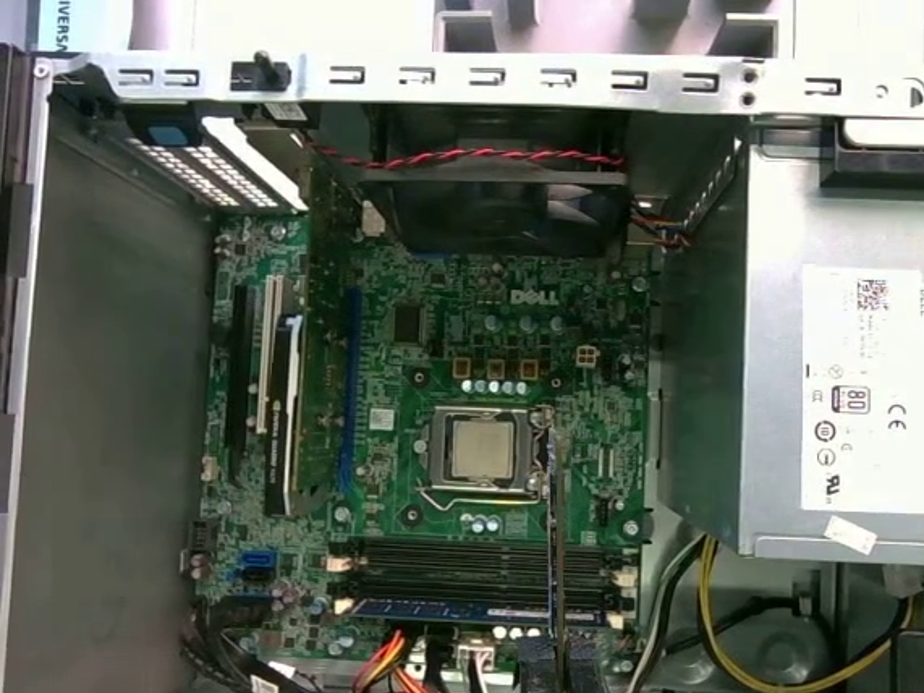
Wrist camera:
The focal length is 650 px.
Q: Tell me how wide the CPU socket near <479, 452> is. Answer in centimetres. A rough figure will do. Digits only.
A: 6
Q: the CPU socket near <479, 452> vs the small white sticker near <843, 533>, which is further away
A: CPU socket
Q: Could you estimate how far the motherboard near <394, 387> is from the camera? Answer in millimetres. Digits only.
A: 352
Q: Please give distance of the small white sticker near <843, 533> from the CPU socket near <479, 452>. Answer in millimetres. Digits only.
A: 188
